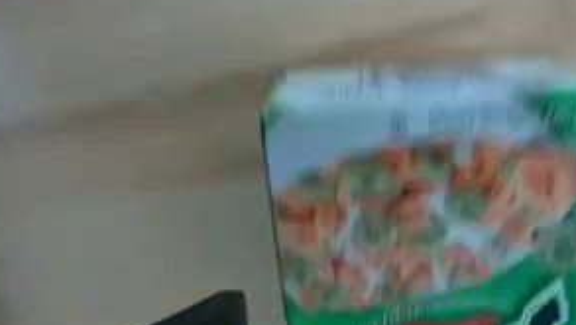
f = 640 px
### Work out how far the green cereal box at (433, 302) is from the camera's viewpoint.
It's about 14.4 cm away.

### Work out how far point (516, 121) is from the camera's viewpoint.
It's about 13.0 cm away.

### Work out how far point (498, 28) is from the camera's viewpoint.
It's about 16.7 cm away.

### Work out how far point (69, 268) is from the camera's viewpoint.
It's about 20.2 cm away.

